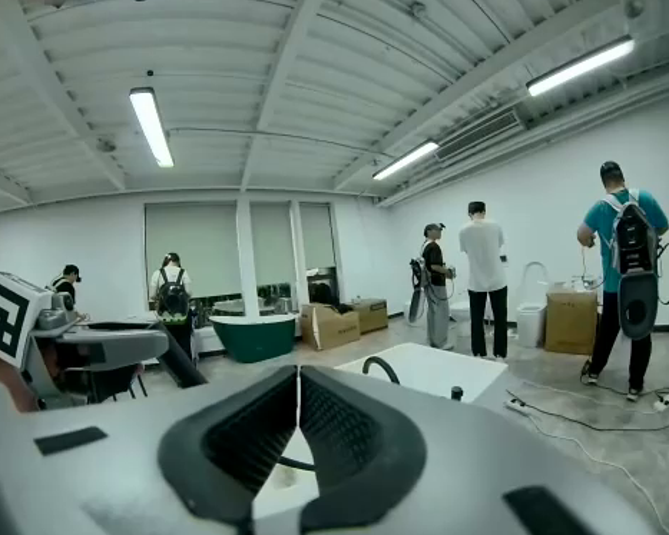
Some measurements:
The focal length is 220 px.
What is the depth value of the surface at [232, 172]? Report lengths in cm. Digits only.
287.9

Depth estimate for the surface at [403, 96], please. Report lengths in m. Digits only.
1.893

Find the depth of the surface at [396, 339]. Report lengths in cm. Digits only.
320.0

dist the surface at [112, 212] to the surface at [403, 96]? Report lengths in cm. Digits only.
420.0

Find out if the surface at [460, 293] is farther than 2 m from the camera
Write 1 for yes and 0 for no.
1

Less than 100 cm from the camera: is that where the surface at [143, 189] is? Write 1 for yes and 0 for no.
0

